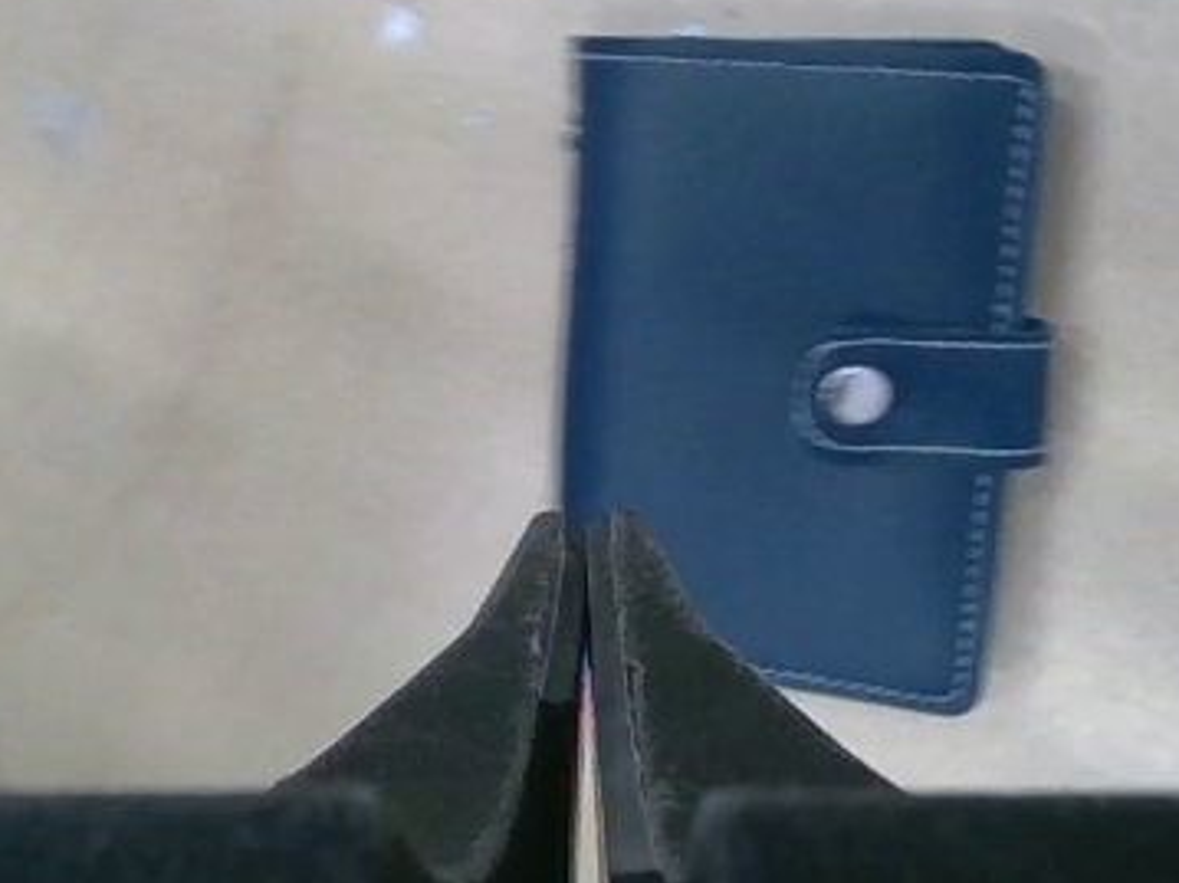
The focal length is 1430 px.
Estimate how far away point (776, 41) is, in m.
0.231
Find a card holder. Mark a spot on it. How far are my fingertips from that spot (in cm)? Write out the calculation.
Where the fingertips would meet: at (586, 541), depth ≈ 15.0 cm
Card holder: at (802, 339), depth ≈ 22.5 cm
Forward = object depth − fingertip depth = 22.5 − 15.0 = 7.5 cm
Right of the fingertips ≈ 3.3 cm
Down from the fingertips ≈ -2.4 cm
Straight-line distance = √(forward² + right² + down²) = √(7.5² + 3.3² + (-2.4)²) = 8.5 cm
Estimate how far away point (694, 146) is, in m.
0.228
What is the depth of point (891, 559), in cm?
22.5
